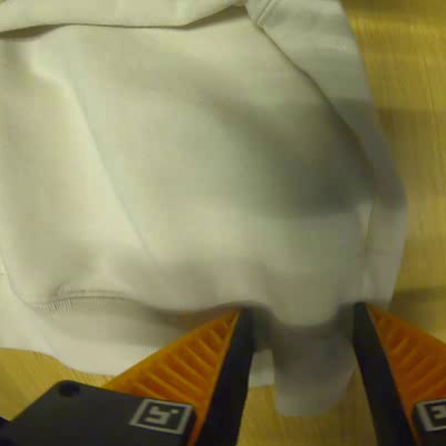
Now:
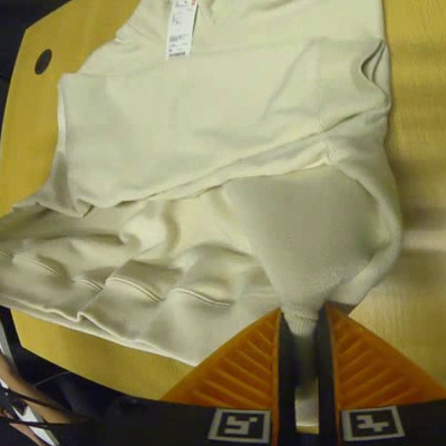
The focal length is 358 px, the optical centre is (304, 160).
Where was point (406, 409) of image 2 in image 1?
on the gripper
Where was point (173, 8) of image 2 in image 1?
out of view
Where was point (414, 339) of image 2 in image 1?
hidden
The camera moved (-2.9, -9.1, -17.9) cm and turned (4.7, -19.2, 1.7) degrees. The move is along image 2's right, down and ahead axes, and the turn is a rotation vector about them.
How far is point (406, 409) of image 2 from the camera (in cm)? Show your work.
Match in image 1: it moves with the camera, so can't triangulate
Estimated depth ≈ 6.1 cm
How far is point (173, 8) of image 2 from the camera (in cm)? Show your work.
Match in image 1: out of view, so can't triangulate
Estimated depth ≈ 42.8 cm
